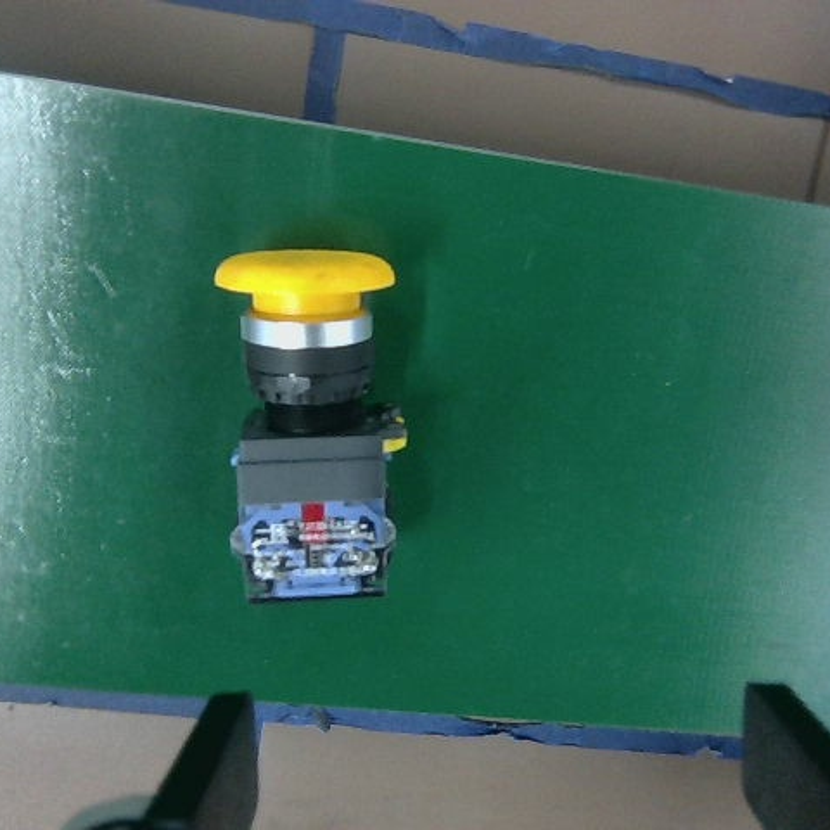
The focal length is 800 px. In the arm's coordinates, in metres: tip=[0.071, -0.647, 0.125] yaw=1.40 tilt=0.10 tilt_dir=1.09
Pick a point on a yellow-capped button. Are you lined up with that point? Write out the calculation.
Yellow-capped button: pixel (294, 284)
Spot straight below the gripper: (457, 601)
Gap right in the picture ~ -0.037 m
Gap up in the picture ~ 0.084 m
Picture right, in the arm's axes = (cos(yaw), sin(yaw)) = (cos(1.40), sin(1.40)) = (0.170, 0.985)
Picture up, in the arm's axes = (-sin(yaw), cos(yaw)) = (-0.985, 0.170)
Move = gap right * picture right + gap up * picture up = -0.037 * (0.170, 0.985) + 0.084 * (-0.985, 0.170) = (-0.089, -0.022) m
Goal = tip + move = (0.071, -0.647) + (-0.089, -0.022) = (-0.018, -0.669) m
Distance to move = sqrt((-0.089)**2 + (-0.022)**2) = 0.092 m
Lined up (within 0.02 m)? 0.092 >= 0.02, so no
